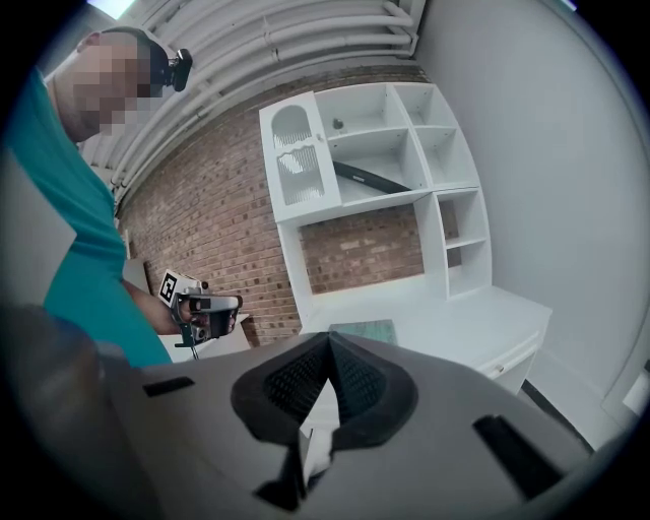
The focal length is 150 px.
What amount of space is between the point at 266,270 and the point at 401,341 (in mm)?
907

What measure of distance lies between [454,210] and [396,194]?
19.35 inches

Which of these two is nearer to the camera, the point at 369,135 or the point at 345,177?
the point at 369,135

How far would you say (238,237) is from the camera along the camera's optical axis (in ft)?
3.337

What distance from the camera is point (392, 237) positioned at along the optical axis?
2.932 ft

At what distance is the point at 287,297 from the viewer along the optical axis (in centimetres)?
103.5

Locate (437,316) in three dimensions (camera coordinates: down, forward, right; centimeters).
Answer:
(22.3, 53.1, 43.9)

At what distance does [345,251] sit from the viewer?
0.940m

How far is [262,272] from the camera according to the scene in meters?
1.031

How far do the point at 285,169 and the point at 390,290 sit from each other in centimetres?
83.6

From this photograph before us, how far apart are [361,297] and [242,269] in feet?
2.809

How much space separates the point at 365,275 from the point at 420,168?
2.159 ft

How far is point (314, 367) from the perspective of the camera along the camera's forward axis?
8.6 centimetres

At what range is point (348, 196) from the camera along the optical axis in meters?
0.813

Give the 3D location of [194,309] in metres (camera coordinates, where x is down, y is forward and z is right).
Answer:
(0.090, 0.229, -0.252)

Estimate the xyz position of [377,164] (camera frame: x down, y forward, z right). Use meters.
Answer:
(-0.562, 0.782, 0.279)

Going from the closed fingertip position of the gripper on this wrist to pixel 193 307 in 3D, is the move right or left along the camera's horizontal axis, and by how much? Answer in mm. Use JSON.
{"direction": "left", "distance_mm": 247}

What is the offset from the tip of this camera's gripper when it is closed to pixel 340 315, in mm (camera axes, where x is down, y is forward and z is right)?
(216, 635, 66)

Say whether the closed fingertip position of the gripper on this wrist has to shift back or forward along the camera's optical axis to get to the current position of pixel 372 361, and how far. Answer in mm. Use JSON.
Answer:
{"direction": "back", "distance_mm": 41}

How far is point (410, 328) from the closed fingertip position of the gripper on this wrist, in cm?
55.2

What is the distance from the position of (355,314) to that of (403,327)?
24.3 cm

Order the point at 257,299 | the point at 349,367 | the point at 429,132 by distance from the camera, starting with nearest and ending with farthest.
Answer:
the point at 349,367 → the point at 429,132 → the point at 257,299

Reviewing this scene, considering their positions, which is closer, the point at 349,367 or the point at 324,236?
the point at 349,367

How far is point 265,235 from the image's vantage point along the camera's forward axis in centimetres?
99.0

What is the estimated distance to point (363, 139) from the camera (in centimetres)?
60.4

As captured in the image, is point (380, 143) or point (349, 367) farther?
point (380, 143)

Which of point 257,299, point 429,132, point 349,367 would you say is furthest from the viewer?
point 257,299
